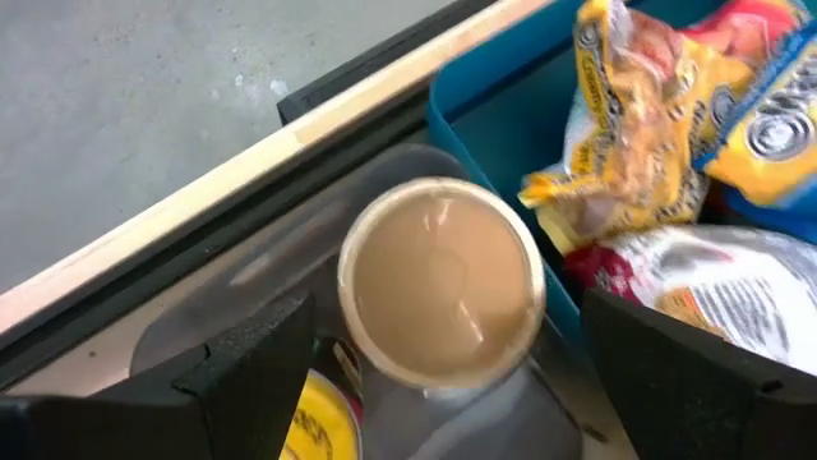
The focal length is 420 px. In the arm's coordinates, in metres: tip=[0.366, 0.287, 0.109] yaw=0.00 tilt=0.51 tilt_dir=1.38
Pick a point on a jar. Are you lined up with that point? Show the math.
Jar: at (439, 284)
Spot straight below the gripper: (447, 306)
Offset right in the picture ≈ -0.002 m
Offset up in the picture ≈ 0.006 m
Picture right, in the arm's axes = (cos(yaw), sin(yaw)) = (cos(0.00), sin(0.00)) = (1.000, 0.000)
Picture up, in the arm's axes = (-sin(yaw), cos(yaw)) = (0.000, 1.000)
Move = offset right * picture right + offset up * picture up = -0.002 * (1.000, 0.000) + 0.006 * (0.000, 1.000) = (-0.002, 0.006) m
New position = tip + move = (0.366, 0.287) + (-0.002, 0.006) = (0.364, 0.293) m
Distance to move = sqrt((-0.002)^2 + 0.006^2) = 0.006 m
Lined up (within 0.02 m)? 0.006 < 0.02, so yes
